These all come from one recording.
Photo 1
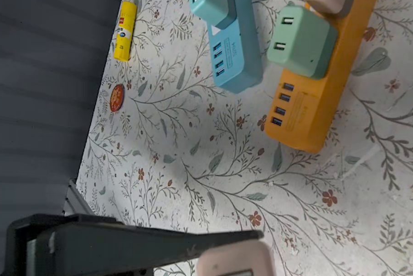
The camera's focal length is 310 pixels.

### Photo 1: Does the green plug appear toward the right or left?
Right.

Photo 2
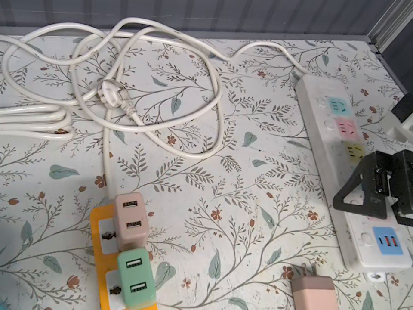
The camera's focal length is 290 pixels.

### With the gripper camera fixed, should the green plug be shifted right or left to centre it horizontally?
Right.

